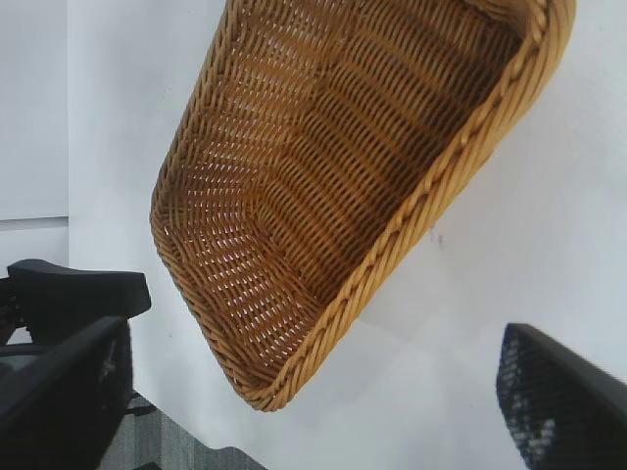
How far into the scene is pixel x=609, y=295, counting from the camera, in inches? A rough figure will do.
about 10 in
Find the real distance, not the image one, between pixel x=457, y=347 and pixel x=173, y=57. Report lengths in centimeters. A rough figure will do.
about 37 cm
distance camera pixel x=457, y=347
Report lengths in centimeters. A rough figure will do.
about 30 cm
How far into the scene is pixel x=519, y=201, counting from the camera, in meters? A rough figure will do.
about 0.27 m
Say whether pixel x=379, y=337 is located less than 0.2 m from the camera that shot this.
nope
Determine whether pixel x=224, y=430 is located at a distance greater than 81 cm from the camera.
nope
